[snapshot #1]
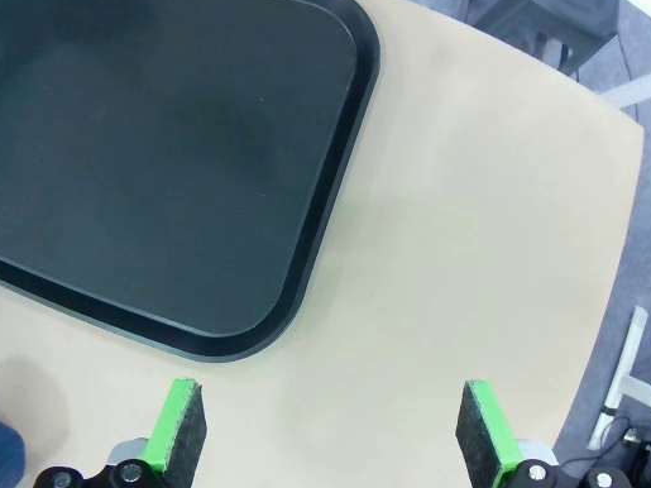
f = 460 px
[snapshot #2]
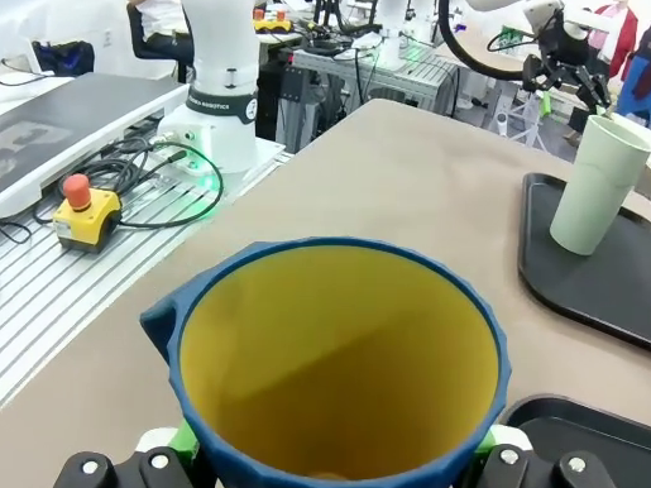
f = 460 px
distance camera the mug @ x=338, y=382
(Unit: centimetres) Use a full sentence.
From where the picture was taken, the mug @ x=338, y=382 is about 15 cm away.
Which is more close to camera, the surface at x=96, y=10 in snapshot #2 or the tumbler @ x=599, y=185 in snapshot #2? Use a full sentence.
Out of the surface at x=96, y=10 in snapshot #2 and the tumbler @ x=599, y=185 in snapshot #2, closest to the camera is the tumbler @ x=599, y=185 in snapshot #2.
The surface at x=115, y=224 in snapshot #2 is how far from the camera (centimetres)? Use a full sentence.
The camera's distance to the surface at x=115, y=224 in snapshot #2 comes out to 63 cm.
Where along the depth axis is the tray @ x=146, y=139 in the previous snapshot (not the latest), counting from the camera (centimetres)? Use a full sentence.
Relative to the camera, the tray @ x=146, y=139 in the previous snapshot (not the latest) sits at a depth of 29 cm.
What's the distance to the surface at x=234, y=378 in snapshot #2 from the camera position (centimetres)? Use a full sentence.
The range from the camera to the surface at x=234, y=378 in snapshot #2 is 13 cm.
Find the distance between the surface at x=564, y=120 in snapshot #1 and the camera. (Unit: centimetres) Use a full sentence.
From the lens, the surface at x=564, y=120 in snapshot #1 is about 32 cm away.
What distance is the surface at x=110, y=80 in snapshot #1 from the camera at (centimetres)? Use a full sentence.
The surface at x=110, y=80 in snapshot #1 is at a depth of 28 cm.
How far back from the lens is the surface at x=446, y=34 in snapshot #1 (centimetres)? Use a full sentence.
By my estimate, the surface at x=446, y=34 in snapshot #1 is 31 cm from the camera.
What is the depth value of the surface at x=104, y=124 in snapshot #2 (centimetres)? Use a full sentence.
The distance from the camera to the surface at x=104, y=124 in snapshot #2 is 81 cm.
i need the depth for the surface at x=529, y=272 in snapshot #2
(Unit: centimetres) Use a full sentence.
The surface at x=529, y=272 in snapshot #2 has a depth from the camera of 46 cm.
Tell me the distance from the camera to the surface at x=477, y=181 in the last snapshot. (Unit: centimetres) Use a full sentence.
The camera sees the surface at x=477, y=181 in the last snapshot at a depth of 63 cm.
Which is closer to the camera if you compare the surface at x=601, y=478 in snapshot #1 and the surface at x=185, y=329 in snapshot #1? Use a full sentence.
From the camera's viewpoint, the closer of the surface at x=601, y=478 in snapshot #1 and the surface at x=185, y=329 in snapshot #1 is the surface at x=601, y=478 in snapshot #1.
